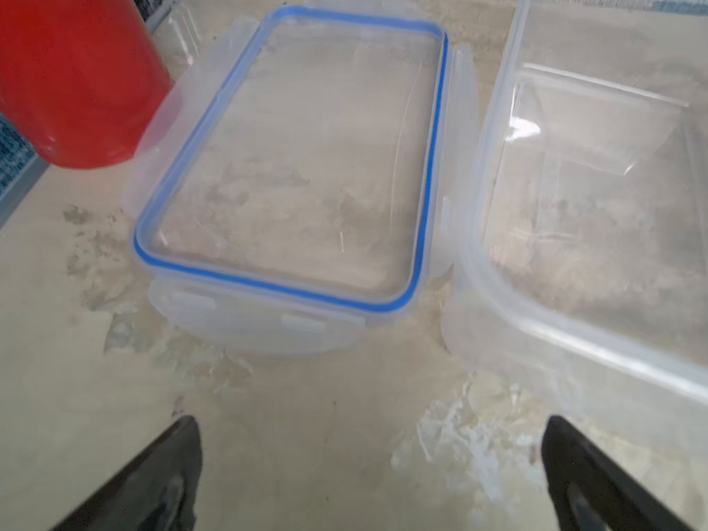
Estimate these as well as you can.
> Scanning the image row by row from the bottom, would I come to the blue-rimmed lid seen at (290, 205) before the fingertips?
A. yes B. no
B.
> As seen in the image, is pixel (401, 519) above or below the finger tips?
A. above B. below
B.
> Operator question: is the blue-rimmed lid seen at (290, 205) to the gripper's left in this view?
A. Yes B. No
A.
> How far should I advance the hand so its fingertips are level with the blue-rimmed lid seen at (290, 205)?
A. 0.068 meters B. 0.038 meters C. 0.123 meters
C.
